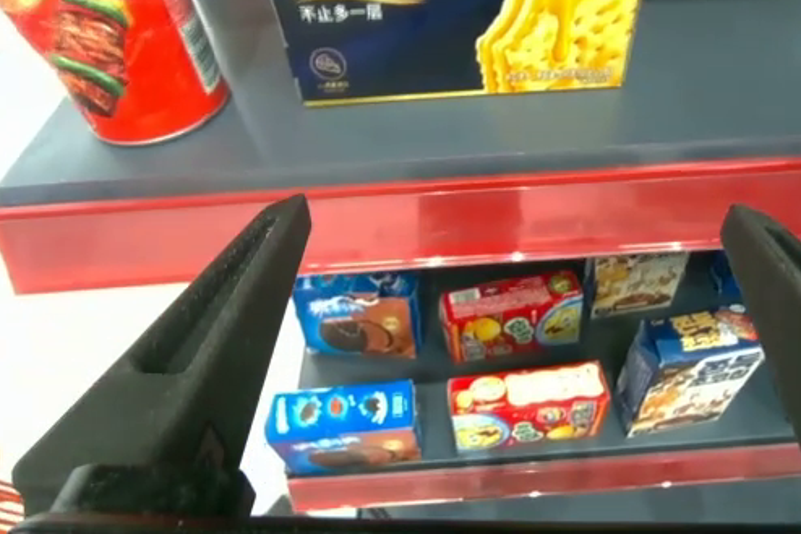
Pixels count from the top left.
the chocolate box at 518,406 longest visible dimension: 14 cm
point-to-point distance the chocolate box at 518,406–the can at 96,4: 40 cm
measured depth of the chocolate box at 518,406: 47 cm
